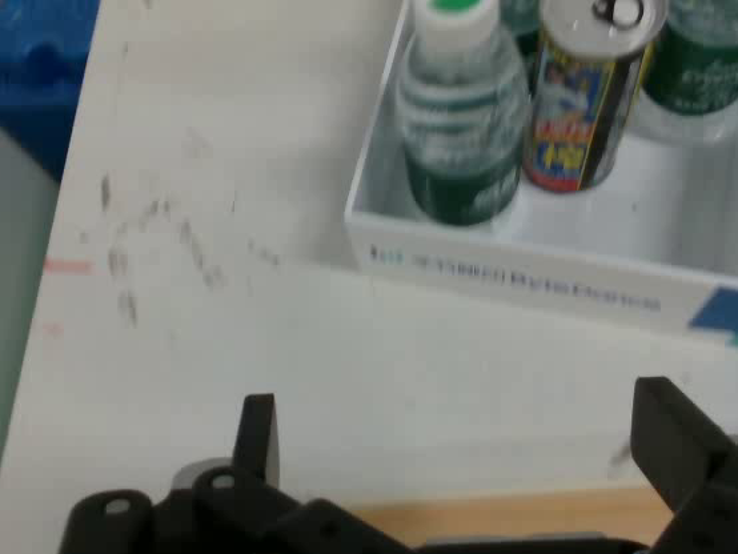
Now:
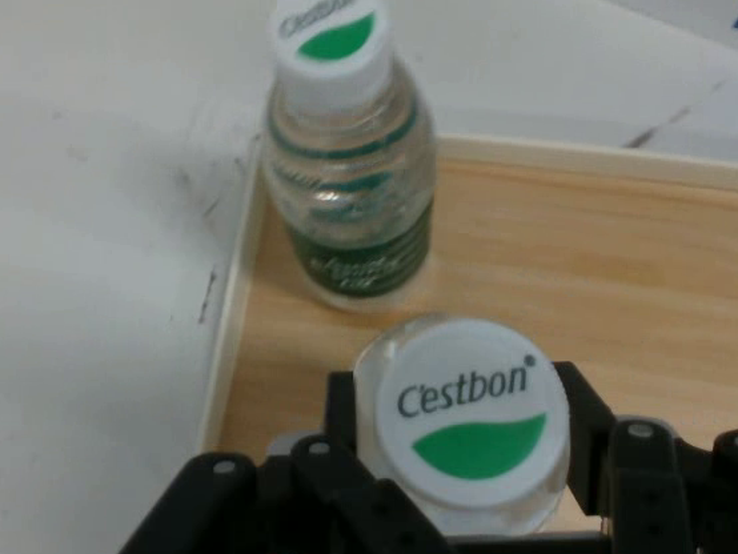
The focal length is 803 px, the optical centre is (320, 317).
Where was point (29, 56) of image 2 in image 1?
[48, 477]
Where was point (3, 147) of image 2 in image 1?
out of view
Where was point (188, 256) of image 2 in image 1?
out of view
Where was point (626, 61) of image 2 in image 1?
[588, 375]
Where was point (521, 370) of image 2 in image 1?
out of view
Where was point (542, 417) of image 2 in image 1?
out of view
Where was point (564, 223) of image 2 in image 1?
hidden
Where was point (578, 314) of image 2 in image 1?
out of view
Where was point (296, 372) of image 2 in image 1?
out of view
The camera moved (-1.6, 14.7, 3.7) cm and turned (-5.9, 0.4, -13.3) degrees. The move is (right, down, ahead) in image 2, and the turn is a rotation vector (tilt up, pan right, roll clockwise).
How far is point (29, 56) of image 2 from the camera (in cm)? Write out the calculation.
Match in image 1: (48, 477)
Lens distortion: small
Corrected for the turn = (48, 477) rotated by (5.9, -0.4, 13.3) degrees = (25, 327)
Disparity in y = 327 - 56 = 271 px
Pixels from centre = 327 - 317 = 10 px
Depth = (focal length * move down - pixels from centre * move ahead) / disparity = (803 * 14.7 - 10 * 3.7) / 271 = (11804.1 - 37) / 271 = 11767.1 / 271 = 43.4 cm
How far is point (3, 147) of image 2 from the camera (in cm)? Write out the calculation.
Match in image 1: out of view, so can't triangulate
Depth: about 43.3 cm
